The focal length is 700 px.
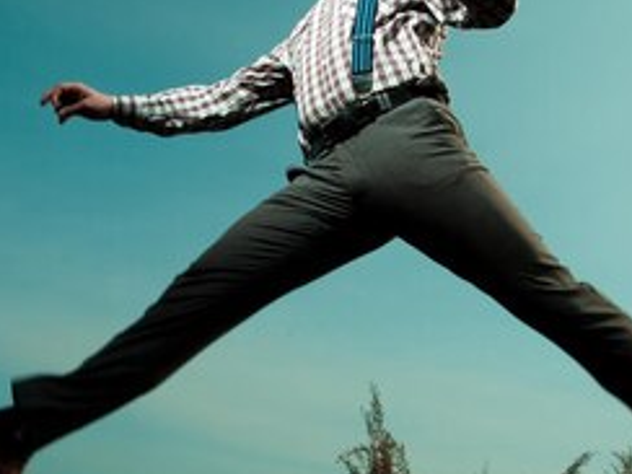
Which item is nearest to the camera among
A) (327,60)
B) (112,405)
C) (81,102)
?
(112,405)

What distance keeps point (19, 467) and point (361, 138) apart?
1.48 metres

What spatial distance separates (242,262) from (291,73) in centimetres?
122

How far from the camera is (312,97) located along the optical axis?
259 cm

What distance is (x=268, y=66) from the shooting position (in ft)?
10.4

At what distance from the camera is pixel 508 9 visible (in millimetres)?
2581

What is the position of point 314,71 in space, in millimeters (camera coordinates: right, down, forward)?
(-9, -620, 2644)

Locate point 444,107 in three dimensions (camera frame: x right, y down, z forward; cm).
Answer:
(42, -43, 238)

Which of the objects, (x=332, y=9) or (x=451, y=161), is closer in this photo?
(x=451, y=161)

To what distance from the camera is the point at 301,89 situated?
105 inches

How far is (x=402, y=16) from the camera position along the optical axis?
2.59 metres

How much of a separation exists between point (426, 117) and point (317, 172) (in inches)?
15.6

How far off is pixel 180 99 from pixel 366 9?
100cm

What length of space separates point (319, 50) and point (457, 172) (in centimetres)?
81

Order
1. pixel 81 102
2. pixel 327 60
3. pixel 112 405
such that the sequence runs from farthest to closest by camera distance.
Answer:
pixel 81 102
pixel 327 60
pixel 112 405

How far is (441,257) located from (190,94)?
5.01 feet

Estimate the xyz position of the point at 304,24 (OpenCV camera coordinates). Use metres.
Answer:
(-0.05, -0.90, 3.00)

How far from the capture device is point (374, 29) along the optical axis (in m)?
2.55

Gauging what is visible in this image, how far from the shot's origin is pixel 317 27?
9.18 ft

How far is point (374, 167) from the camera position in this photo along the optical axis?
2.24 metres

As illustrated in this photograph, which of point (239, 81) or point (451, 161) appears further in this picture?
point (239, 81)

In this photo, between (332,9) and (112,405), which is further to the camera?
(332,9)

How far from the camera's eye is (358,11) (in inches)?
103
